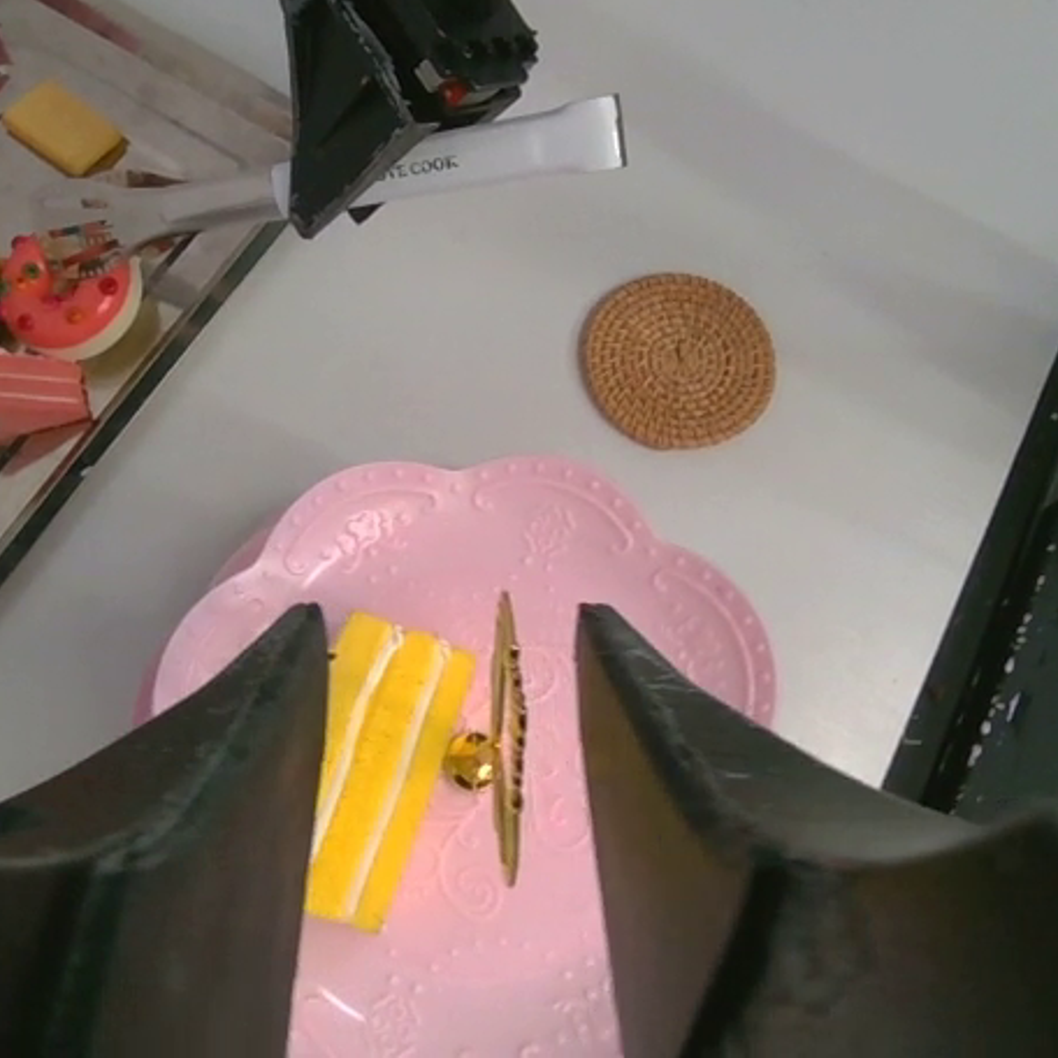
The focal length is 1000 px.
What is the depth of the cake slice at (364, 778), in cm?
21.5
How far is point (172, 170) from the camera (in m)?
0.534
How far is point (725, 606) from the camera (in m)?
0.255
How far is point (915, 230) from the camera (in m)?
0.550
